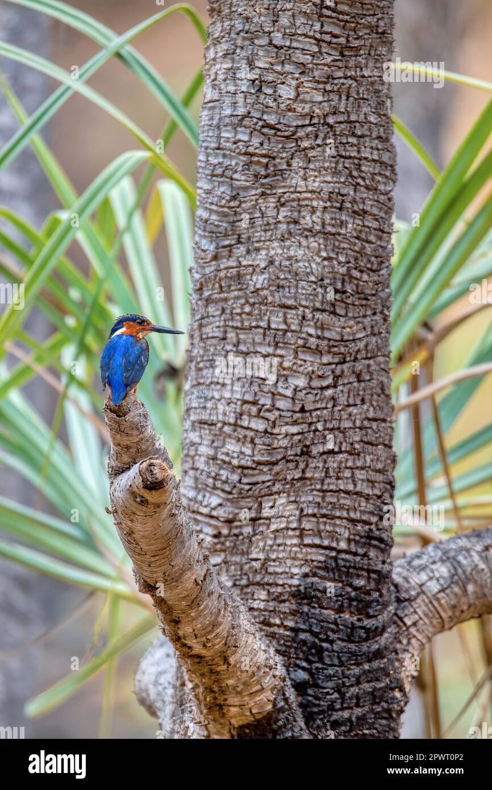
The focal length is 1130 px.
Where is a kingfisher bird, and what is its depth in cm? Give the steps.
Position in the image: (127, 354)
Edge pixels: (111, 400), (144, 316)
Size in pixels = sqrt((144 - 111)**2 + (400 - 316)**2) = 90 px
Real size ~ 11.0 cm
Distance from the camera = focal length * real size / size in pixels = 1130 * 11.0 / 90 = 138.1 cm
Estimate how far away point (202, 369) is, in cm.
180.7
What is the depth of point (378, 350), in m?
1.798
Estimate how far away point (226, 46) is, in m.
1.770
